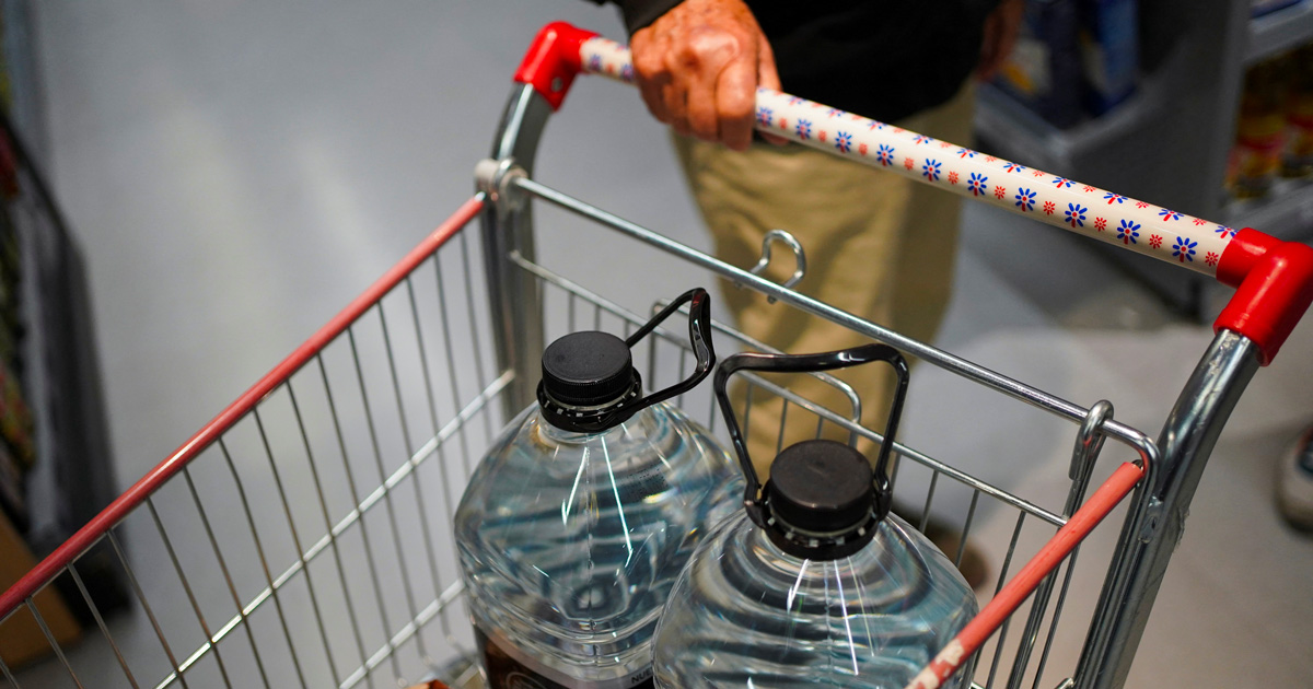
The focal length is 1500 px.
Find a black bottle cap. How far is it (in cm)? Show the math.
Pixel: (821, 487)
Endpoints: (767, 481), (874, 494)
Span in the image = sqrt((874 - 767)^2 + (494 - 481)^2) = 108 px
Actual span: about 5.7 cm
Depth = focal length * actual span / span in the image = 1500 * 5.7 / 108 = 79.2 cm
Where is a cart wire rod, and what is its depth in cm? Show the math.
Pixel: (841, 316)
Endpoints: (506, 179), (1151, 447)
Span in the image = sqrt((1151 - 506)^2 + (447 - 179)^2) = 698 px
Actual span: about 42.3 cm
Depth = focal length * actual span / span in the image = 1500 * 42.3 / 698 = 90.9 cm
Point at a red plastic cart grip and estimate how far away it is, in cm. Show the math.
Pixel: (553, 60)
Endpoints: (538, 93), (569, 25)
Span in the image = sqrt((569 - 538)^2 + (93 - 25)^2) = 75 px
Actual span: about 5.6 cm
Depth = focal length * actual span / span in the image = 1500 * 5.6 / 75 = 112.0 cm
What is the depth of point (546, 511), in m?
0.931
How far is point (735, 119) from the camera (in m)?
1.023
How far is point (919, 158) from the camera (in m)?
0.928
